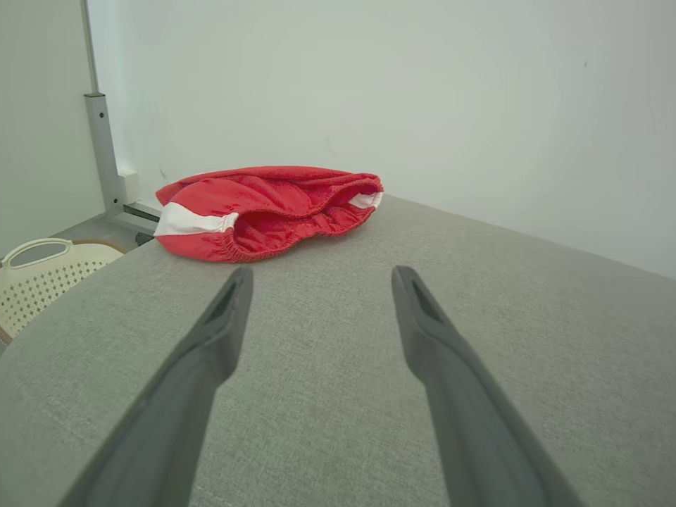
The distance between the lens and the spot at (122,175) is 0.896 m.
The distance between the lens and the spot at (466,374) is 0.070 m.
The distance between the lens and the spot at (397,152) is 0.698 m.
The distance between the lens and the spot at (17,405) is 0.209 m.
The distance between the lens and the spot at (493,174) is 0.662 m.
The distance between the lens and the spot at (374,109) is 0.681 m.
